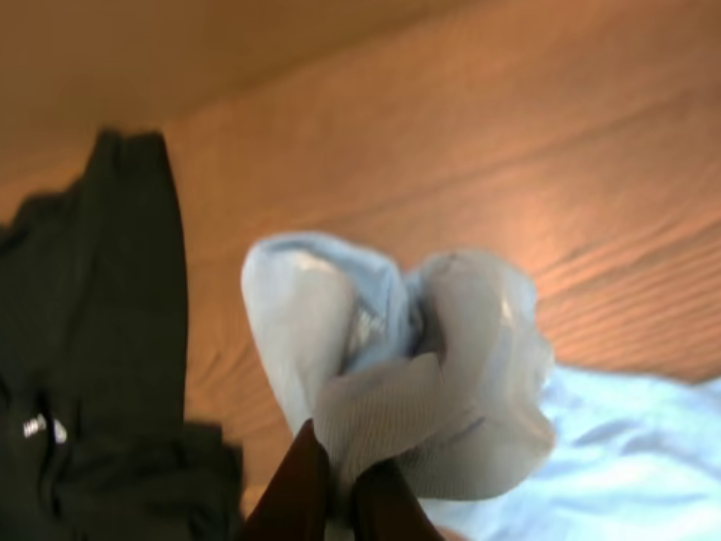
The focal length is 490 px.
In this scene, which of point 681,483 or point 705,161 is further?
point 705,161

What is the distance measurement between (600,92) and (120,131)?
45.8 cm

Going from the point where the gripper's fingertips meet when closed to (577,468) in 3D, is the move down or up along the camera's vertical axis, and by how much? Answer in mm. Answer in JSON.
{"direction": "down", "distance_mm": 111}

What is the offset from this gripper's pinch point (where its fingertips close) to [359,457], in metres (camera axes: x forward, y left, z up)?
(-0.019, -0.004, 0.005)

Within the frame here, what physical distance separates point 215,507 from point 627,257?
0.392 m

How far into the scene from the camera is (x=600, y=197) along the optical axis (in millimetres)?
406

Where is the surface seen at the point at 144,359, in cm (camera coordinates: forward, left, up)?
(44.8, 20.2, -8.4)

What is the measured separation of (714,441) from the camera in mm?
340

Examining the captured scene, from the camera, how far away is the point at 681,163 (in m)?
0.398

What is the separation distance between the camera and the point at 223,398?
0.439 metres

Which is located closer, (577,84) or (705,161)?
(705,161)

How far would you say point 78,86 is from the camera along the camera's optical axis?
0.416 m

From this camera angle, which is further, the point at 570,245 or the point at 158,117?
the point at 158,117

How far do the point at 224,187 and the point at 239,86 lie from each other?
10.4 centimetres

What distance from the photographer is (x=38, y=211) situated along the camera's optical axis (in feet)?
1.591

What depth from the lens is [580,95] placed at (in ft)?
1.386

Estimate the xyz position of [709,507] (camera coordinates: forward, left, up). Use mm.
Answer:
(332, -234, -159)

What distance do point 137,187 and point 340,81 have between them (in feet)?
0.734

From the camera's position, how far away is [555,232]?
0.408m

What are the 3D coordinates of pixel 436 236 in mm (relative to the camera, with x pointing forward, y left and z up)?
(427, -65, 29)

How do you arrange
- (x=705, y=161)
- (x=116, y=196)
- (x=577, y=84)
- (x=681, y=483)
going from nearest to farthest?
(x=681, y=483) → (x=705, y=161) → (x=577, y=84) → (x=116, y=196)

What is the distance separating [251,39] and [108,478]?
1.320 ft

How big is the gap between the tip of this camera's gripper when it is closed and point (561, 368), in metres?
0.339

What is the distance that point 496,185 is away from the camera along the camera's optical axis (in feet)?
1.390

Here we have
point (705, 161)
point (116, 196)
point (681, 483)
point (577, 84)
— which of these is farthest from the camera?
point (116, 196)

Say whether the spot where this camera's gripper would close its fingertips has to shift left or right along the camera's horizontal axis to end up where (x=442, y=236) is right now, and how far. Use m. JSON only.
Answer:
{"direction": "right", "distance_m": 0.075}

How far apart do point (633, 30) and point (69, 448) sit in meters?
0.619
